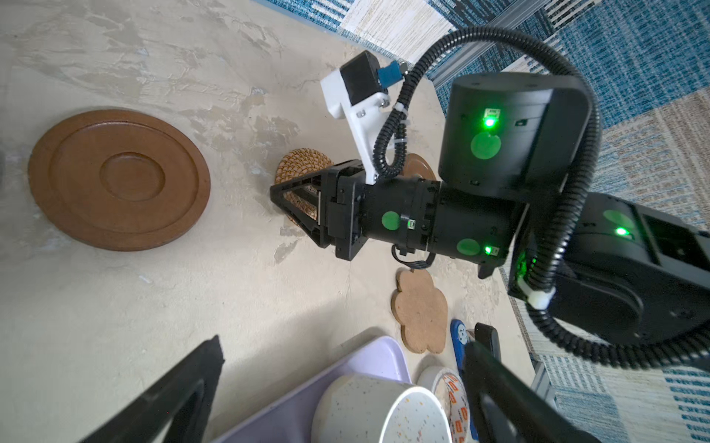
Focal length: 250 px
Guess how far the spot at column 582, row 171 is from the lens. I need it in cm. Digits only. 12.8
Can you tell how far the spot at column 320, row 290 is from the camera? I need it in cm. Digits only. 28.1
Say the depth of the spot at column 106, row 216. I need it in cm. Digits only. 18.1
